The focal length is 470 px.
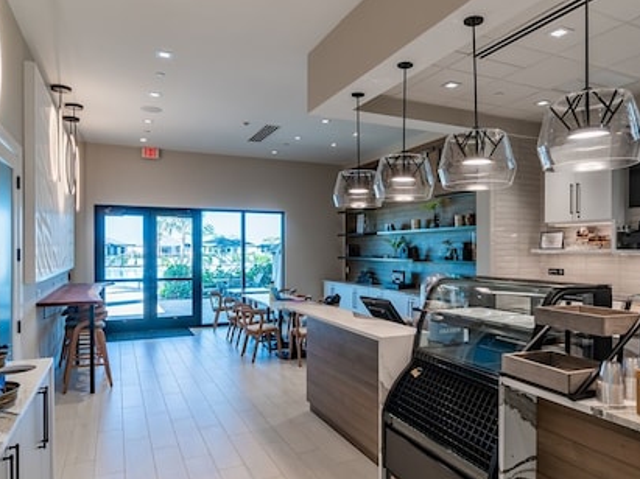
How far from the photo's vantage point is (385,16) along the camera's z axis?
10.7 ft

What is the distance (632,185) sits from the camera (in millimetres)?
4855

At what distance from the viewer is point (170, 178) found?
9181 mm

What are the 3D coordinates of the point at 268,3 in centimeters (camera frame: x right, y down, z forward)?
(-37, -176, 361)

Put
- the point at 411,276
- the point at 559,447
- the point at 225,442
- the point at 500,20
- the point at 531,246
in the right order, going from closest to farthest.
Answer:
the point at 559,447
the point at 500,20
the point at 225,442
the point at 531,246
the point at 411,276

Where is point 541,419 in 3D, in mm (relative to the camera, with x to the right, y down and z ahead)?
(972, 791, 1949)

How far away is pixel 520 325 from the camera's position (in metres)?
2.34

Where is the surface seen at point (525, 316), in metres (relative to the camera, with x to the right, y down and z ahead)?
(1.13, 0.42, 2.46)

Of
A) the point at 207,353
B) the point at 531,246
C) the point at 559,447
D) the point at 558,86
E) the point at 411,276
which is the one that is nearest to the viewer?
the point at 559,447

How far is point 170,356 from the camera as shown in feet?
22.7

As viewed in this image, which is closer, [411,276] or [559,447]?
[559,447]

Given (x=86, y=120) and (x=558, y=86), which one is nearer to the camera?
(x=558, y=86)

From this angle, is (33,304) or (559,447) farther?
(33,304)

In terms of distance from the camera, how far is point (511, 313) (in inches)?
100

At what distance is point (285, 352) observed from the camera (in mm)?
6866

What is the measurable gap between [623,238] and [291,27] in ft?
13.0

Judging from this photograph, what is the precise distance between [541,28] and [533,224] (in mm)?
3175

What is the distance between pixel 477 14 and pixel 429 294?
1.71 m

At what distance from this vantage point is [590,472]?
1691 mm

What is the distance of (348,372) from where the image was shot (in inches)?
144

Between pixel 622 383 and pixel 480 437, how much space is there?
820 millimetres

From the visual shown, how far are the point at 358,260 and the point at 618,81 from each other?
6.32 metres

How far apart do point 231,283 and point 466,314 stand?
7566 mm
